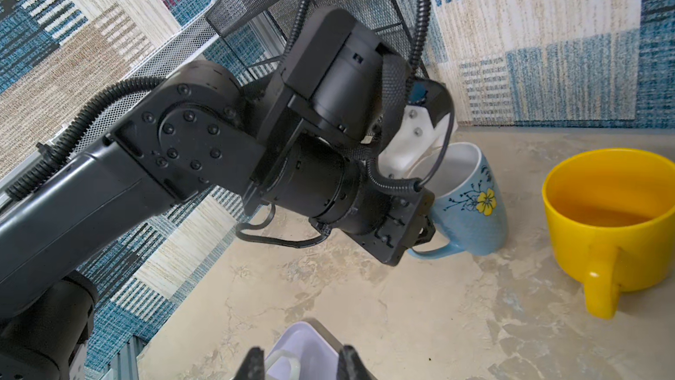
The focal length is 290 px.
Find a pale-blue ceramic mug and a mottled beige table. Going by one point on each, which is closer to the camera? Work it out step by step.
Pale-blue ceramic mug: pixel (472, 212), depth ≈ 28.8 cm
Mottled beige table: pixel (431, 325), depth ≈ 34.7 cm
Depths: 28.8 < 34.7
Closer: pale-blue ceramic mug
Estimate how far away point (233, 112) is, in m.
0.172
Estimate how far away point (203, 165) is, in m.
0.177
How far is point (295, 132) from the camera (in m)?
0.187
